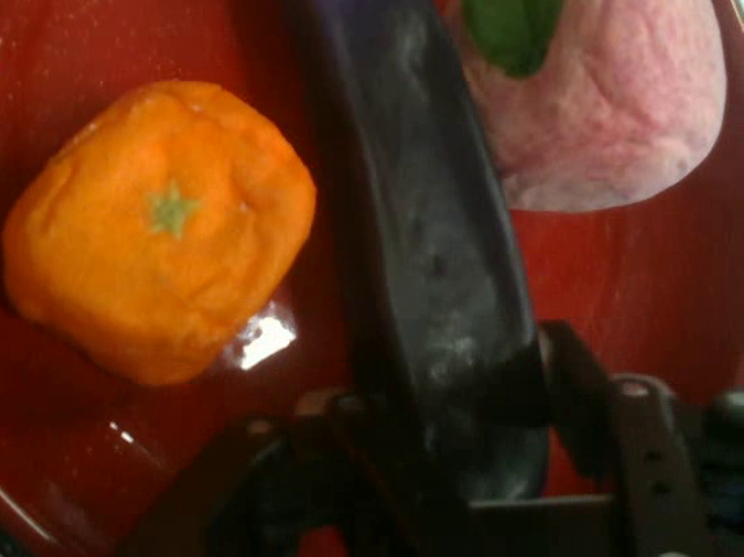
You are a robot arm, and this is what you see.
the orange fruit width estimate: 4.7 cm
depth of the red plate: 19.1 cm
